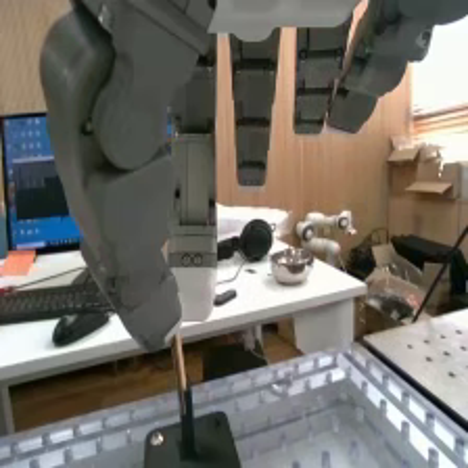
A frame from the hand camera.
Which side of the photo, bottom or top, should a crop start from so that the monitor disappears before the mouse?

Top

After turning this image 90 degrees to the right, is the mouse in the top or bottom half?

Top

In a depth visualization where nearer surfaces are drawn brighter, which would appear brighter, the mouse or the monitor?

The mouse

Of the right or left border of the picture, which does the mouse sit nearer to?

Left

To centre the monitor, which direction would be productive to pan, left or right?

Left

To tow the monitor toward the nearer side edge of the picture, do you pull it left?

Yes

